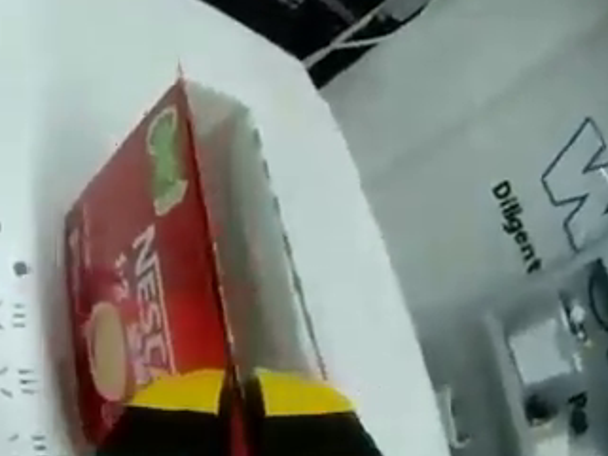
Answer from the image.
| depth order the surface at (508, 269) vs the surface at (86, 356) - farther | the surface at (508, 269) |
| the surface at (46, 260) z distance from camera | 224 millimetres |
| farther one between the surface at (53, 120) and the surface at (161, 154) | the surface at (53, 120) |
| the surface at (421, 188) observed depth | 2224 millimetres |
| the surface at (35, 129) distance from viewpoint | 251 millimetres |
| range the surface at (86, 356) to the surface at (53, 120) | 195 millimetres |
